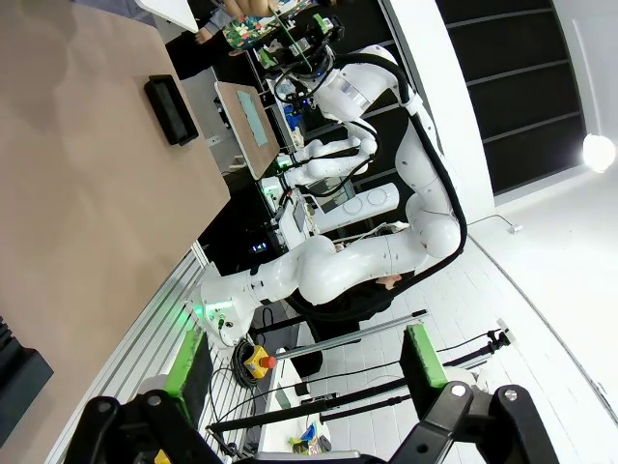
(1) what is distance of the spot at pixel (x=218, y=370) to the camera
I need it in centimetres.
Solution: 88.9 centimetres
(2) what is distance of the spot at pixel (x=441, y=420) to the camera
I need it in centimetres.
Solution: 8.9 centimetres
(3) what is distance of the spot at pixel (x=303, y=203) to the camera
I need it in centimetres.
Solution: 267.6 centimetres
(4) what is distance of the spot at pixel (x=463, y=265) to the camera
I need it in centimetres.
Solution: 387.4 centimetres
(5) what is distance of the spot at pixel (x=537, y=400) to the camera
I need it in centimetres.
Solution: 197.9 centimetres
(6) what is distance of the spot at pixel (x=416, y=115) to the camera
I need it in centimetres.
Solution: 65.9 centimetres
